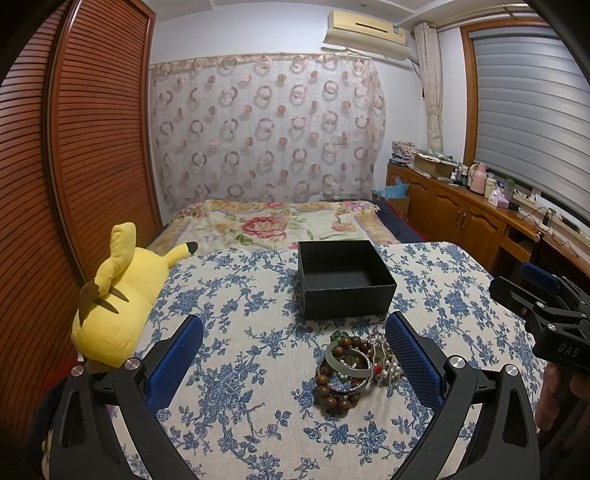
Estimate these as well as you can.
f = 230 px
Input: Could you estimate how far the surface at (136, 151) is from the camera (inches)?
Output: About 35.3 in.
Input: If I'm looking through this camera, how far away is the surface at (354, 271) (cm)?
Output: Its depth is about 40.7 cm.
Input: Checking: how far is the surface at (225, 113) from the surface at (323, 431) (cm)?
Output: Around 225.4 cm, point to point.
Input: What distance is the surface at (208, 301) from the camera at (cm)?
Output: That's 33.9 cm.
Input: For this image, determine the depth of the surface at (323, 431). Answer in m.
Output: About 0.174 m.
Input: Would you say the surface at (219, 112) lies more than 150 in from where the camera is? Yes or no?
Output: No.
